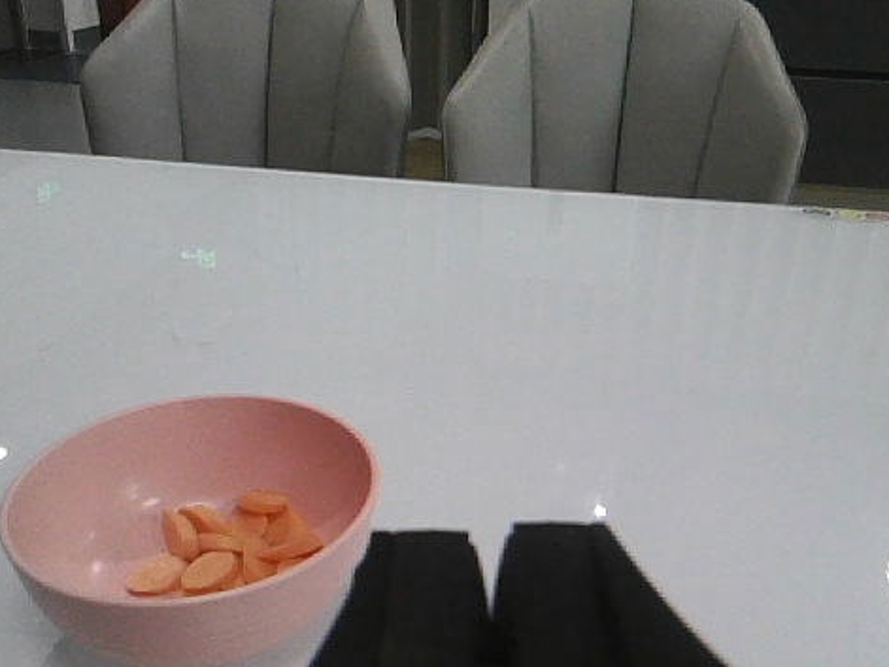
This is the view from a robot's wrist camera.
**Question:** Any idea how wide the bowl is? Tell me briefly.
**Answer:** Close to 126 millimeters.

